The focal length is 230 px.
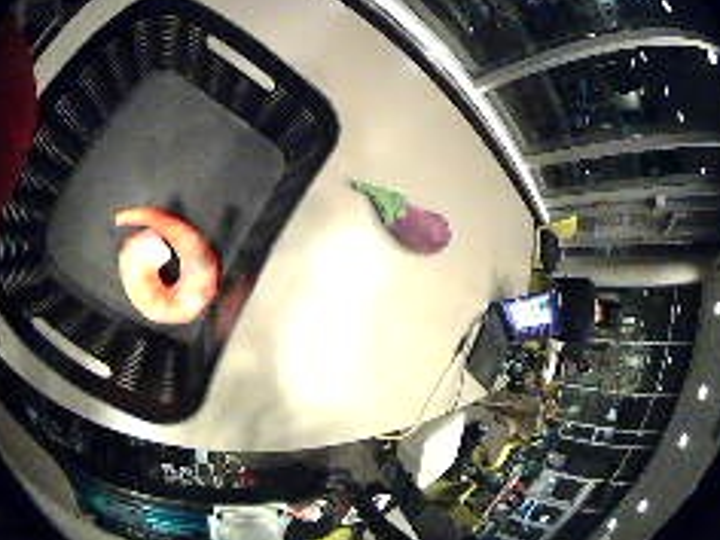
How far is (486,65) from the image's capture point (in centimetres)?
135.6

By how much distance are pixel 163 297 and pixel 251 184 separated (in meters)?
0.187

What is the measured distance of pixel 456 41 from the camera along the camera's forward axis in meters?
1.213

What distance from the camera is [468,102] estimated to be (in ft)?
4.387

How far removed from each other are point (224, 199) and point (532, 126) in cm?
329.5

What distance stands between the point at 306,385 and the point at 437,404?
0.456m

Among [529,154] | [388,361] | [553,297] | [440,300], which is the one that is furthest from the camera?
[529,154]

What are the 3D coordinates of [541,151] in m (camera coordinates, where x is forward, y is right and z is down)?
(2.015, 2.165, -1.323)

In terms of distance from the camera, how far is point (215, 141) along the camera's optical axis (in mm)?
248

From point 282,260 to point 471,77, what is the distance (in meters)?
2.183

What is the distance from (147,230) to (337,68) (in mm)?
429

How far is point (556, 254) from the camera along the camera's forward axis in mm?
1839

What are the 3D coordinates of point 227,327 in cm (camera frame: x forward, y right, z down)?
(18.1, -11.4, 5.3)

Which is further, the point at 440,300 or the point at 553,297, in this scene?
the point at 553,297

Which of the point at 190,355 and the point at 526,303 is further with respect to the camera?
the point at 526,303

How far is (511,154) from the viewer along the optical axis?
1820 mm

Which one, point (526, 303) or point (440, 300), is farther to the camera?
point (526, 303)

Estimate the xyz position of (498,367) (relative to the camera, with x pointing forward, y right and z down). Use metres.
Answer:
(0.867, 0.591, 0.433)

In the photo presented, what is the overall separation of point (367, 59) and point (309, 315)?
547mm

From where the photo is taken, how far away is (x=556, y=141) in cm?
189.0

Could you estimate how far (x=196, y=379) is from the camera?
0.604ft

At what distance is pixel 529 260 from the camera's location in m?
1.080

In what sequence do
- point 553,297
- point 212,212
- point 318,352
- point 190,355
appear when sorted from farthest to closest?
1. point 553,297
2. point 318,352
3. point 212,212
4. point 190,355
